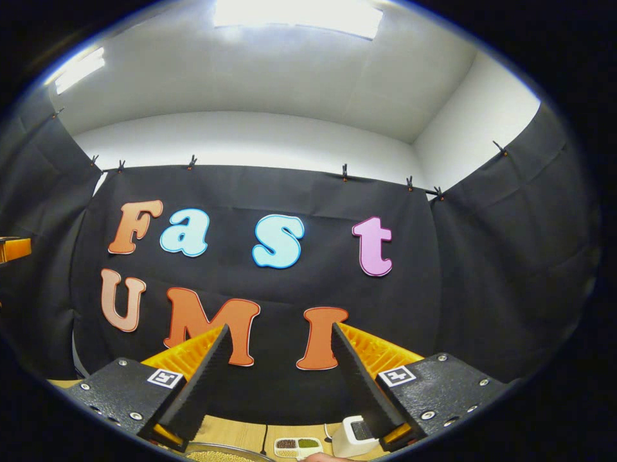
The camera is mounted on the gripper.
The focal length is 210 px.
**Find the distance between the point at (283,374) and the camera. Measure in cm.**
around 51.4 cm

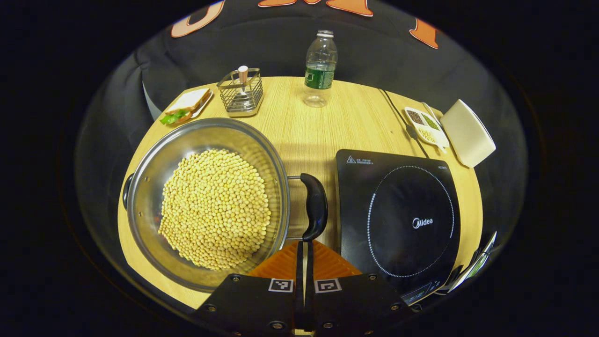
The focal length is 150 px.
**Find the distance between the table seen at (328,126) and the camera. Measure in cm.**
around 30.0 cm

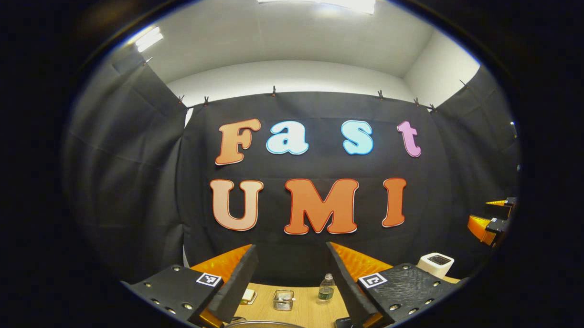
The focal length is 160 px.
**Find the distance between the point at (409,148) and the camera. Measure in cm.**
around 65.5 cm

